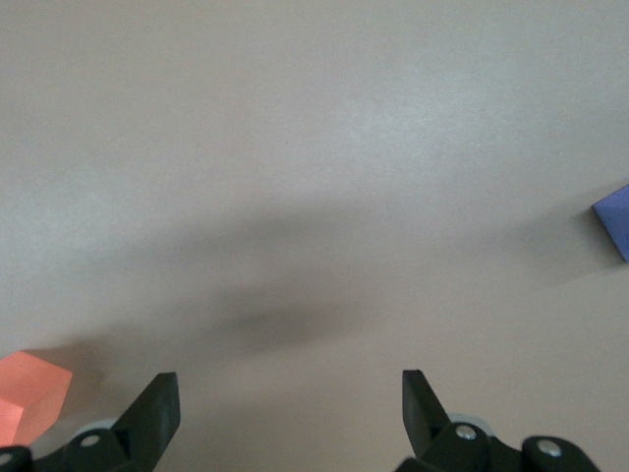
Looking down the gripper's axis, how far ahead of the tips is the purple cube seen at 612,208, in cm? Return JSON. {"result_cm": 14.9}
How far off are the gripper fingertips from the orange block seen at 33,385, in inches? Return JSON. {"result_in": 12.6}
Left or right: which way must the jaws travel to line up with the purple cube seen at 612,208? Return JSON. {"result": "right"}
